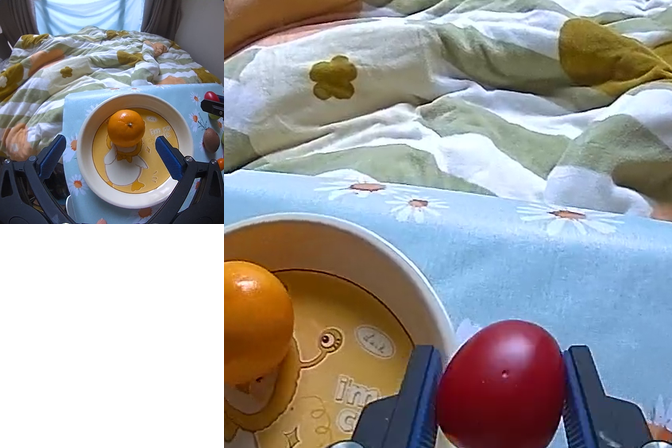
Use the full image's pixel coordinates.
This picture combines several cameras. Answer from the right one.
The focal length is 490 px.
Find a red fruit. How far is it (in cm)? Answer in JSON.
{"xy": [500, 390], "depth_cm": 9.9}
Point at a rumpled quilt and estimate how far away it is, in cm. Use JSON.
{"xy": [496, 55], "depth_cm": 60.0}
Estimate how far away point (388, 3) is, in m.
0.714
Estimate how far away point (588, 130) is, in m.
0.458
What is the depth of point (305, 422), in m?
0.207
